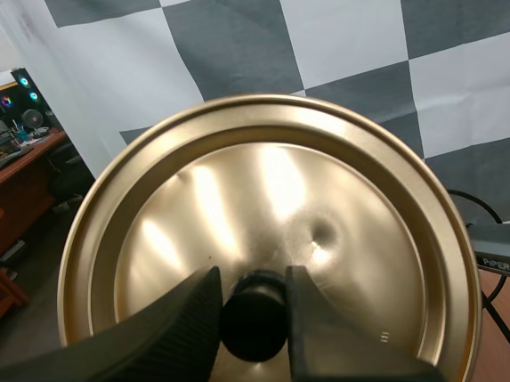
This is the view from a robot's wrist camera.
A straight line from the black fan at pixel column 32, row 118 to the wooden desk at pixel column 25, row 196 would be 774 millimeters long.
